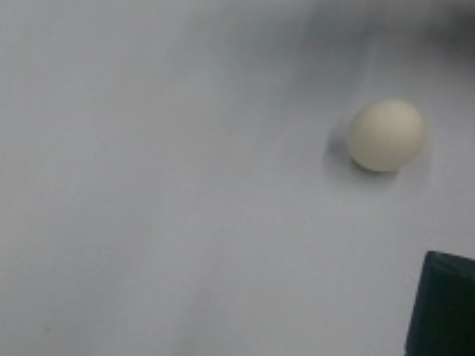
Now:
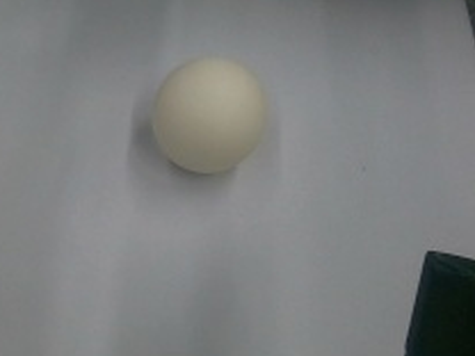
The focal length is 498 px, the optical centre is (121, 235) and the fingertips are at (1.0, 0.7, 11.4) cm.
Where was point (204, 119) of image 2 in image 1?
[384, 131]
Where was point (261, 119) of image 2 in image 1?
[420, 138]
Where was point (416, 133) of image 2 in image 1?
out of view
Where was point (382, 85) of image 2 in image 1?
out of view
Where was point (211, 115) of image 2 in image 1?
[389, 130]
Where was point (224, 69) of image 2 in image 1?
[401, 106]
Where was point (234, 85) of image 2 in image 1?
[405, 115]
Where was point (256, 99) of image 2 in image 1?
[419, 126]
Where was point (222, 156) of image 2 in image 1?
[390, 159]
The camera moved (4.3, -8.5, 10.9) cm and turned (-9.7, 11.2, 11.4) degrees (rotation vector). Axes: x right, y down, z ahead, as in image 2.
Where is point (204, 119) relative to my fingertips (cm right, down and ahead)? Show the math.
Match in image 1: (384, 131)
Lens distortion: small
Without the rotation = (384, 131) rotated by (9.7, -11.2, -11.4) degrees = (249, 10)
Shift in y = 10 - 119 = -109 px
Pixels from centre = 10 - 235 = -225 px
Depth = (focal length × move down - pixels from centre × move ahead) / shift = (498 × (-8.5) - (-225) × 10.9) / (-109) = (-4233 - (-2452.5)) / (-109) = -1780.5 / (-109) = 16.3 cm
Right of the camera = (x - centre x) × depth / focal length = (204 - 121) × 16.3 / 498 = 2.7 cm
Down from the camera = (y - centre y) × depth / focal length = (119 - 235) × 16.3 / 498 = -3.8 cm
Offset = (right, down, depth) - fingertips = (2.7, -3.8, 16.3) - (1.0, 0.7, 11.4) = (1.7, -4.5, 4.9) cm
If I closed now, would that point be between the fingertips? no
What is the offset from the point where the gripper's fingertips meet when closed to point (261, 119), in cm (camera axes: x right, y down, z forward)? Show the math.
Match in image 1: (420, 138)
Lens distortion: small
Without the rotation = (420, 138) rotated by (9.7, -11.2, -11.4) degrees = (281, 13)
Shift in y = 13 - 119 = -106 px
Pixels from centre = 13 - 235 = -222 px
Depth = (focal length × move down - pixels from centre × move ahead) / shift = (498 × (-8.5) - (-222) × 10.9) / (-106) = (-4233 - (-2419.8)) / (-106) = -1813.2 / (-106) = 17.1 cm
Right of the camera = (x - centre x) × depth / focal length = (261 - 121) × 17.1 / 498 = 4.8 cm
Down from the camera = (y - centre y) × depth / focal length = (119 - 235) × 17.1 / 498 = -4.0 cm
Offset = (right, down, depth) - fingertips = (4.8, -4.0, 17.1) - (1.0, 0.7, 11.4) = (3.8, -4.7, 5.7) cm
If I closed now, would that point be between the fingertips? no
